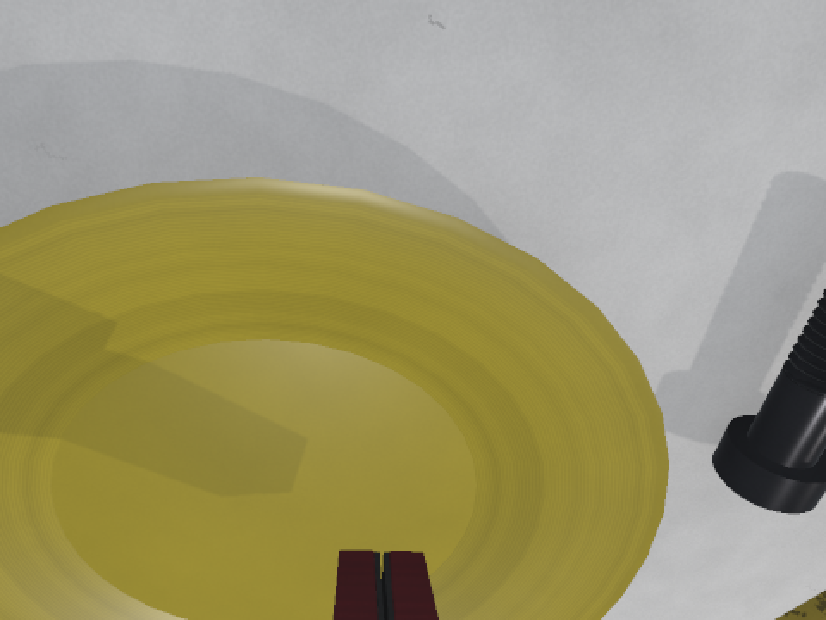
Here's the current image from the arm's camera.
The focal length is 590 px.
from the fingertips, is the bolt located at (x=813, y=391) under 5 centimetres away
Return a boolean. -> false
how far do I still have to push forward to be even with the plate located at (x=240, y=417)
Give it in cm. -> 1.7 centimetres
I want to know the distance between the gripper fingertips and the surface at (x=174, y=326). Give it in cm. -> 8.3 centimetres
How far does the TCP still need to travel forward to reach the level of the surface at (x=486, y=476), in cm? -> 2.4 centimetres
